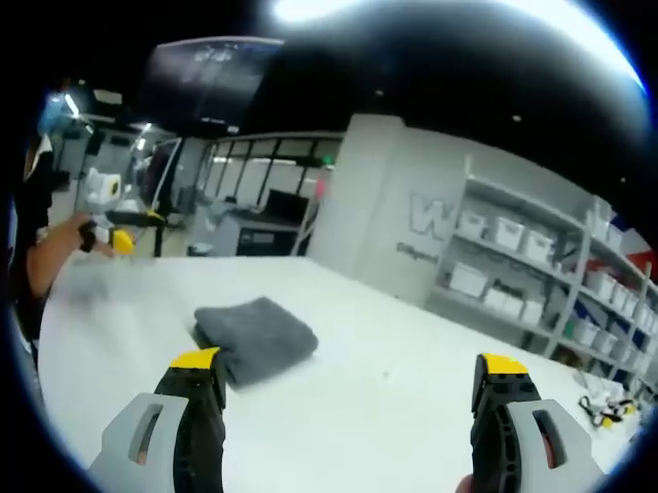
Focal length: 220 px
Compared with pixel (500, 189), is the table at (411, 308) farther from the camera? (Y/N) N
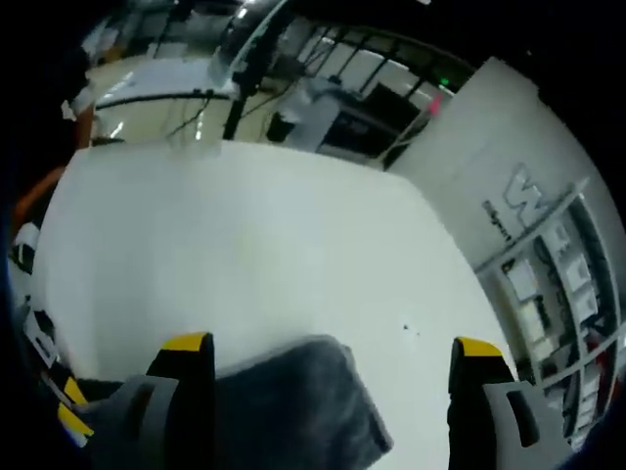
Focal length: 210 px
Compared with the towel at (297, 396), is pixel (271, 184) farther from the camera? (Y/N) Y
